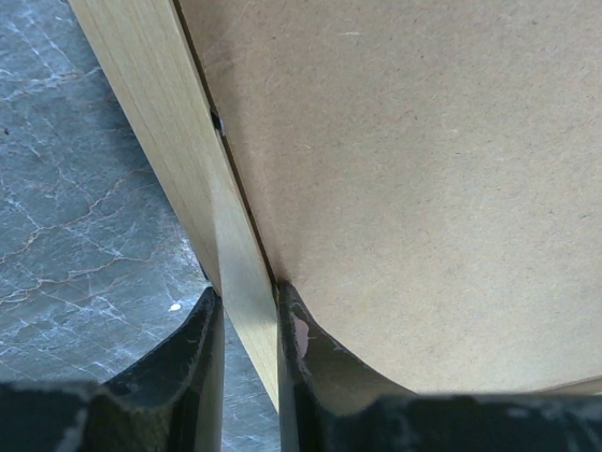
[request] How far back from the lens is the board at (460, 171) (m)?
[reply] 0.138
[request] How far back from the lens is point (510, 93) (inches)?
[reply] 4.8
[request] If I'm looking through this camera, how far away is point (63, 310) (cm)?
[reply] 14.5
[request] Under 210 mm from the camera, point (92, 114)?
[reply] yes
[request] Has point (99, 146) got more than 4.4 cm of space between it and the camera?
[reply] yes
